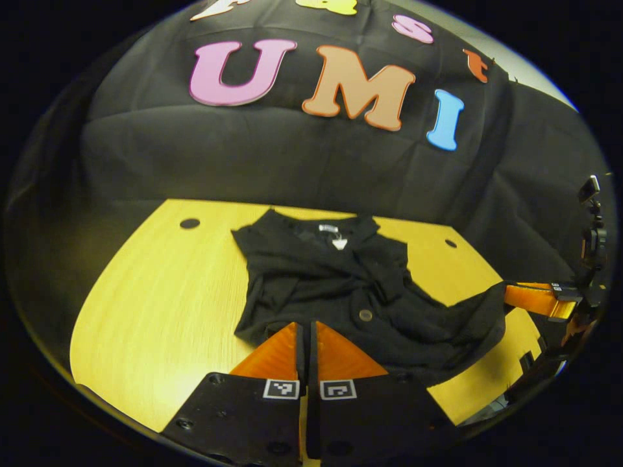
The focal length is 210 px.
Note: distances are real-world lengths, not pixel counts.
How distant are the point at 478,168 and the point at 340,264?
2.643 ft

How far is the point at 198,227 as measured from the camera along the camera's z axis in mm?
452

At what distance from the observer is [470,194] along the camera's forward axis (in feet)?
2.263

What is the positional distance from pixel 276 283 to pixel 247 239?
0.539 feet

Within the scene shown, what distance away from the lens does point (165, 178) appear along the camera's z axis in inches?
20.18

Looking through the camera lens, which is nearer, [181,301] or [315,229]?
[181,301]

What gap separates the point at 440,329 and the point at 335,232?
0.364m

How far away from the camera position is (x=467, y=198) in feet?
2.308

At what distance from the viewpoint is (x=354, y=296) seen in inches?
11.73

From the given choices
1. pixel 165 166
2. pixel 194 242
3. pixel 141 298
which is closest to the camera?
pixel 141 298

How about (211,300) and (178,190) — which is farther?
(178,190)

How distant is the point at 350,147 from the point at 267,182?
281 mm

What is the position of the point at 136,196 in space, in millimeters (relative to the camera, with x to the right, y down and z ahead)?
(-600, -148, 506)

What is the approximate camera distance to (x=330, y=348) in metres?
0.098

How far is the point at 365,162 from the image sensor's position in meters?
0.595

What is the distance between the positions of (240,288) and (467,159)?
888mm

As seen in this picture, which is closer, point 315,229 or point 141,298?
point 141,298

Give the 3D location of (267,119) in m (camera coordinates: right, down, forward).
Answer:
(-0.120, -0.359, 0.482)

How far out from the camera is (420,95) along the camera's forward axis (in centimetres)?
44.5

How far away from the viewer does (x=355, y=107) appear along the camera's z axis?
0.474 m

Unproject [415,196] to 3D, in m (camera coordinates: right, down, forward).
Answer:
(0.384, -0.158, 0.685)

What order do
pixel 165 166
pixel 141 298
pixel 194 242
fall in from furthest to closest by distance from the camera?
pixel 165 166 > pixel 194 242 > pixel 141 298

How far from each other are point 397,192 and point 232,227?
558mm
